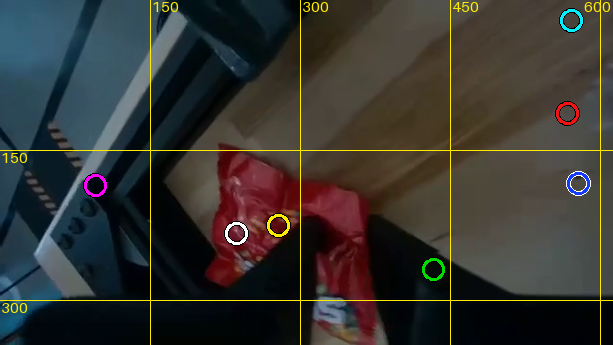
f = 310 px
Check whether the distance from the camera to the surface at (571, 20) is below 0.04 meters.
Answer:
no
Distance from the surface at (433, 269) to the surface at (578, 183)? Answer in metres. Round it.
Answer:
approx. 0.05 meters
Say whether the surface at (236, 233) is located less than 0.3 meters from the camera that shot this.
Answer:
yes
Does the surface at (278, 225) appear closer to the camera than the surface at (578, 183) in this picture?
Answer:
no
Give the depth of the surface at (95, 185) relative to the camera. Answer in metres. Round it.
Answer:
approx. 0.14 meters
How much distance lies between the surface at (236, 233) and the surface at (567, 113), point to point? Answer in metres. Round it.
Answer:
approx. 0.11 meters
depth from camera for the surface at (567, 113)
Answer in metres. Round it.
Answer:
approx. 0.08 meters
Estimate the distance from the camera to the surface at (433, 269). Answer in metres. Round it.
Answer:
approx. 0.07 meters
